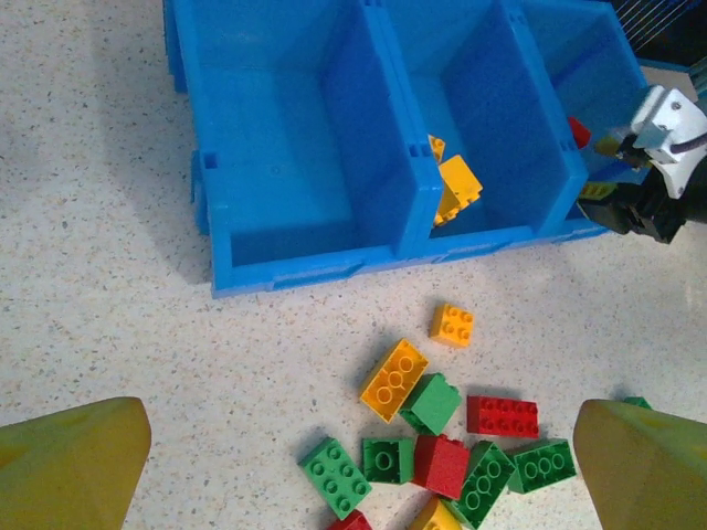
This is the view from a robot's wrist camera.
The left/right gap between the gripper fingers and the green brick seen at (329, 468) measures 2.2 cm to the left.
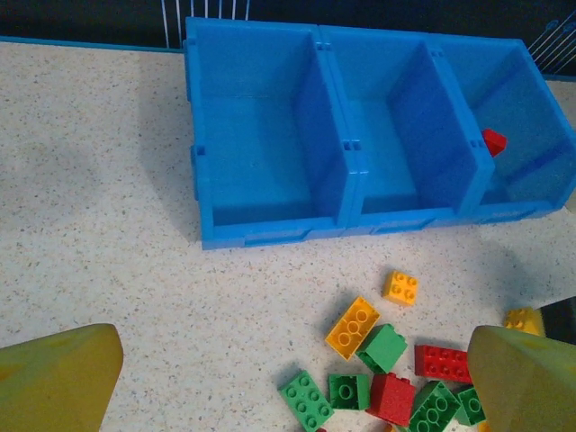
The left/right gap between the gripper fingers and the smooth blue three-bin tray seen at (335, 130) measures 4.2 cm to the right.
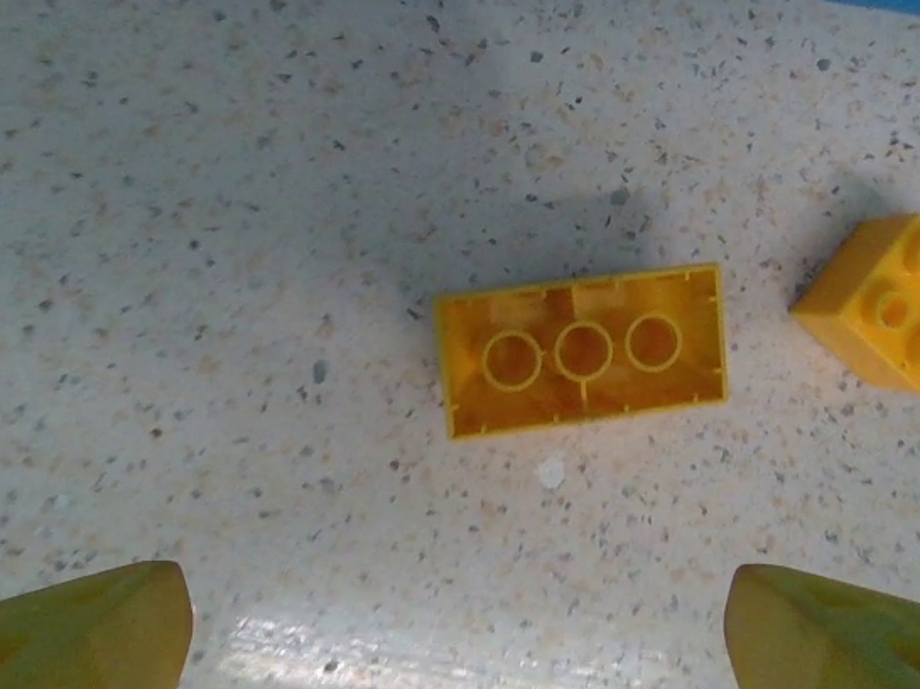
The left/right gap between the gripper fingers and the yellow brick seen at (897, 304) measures 10.3 cm to the right.
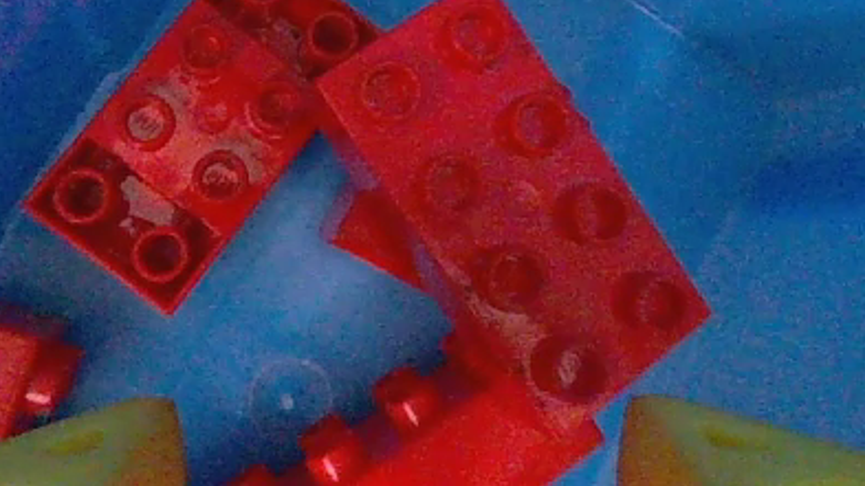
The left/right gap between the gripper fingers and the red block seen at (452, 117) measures 0.8 cm to the right.
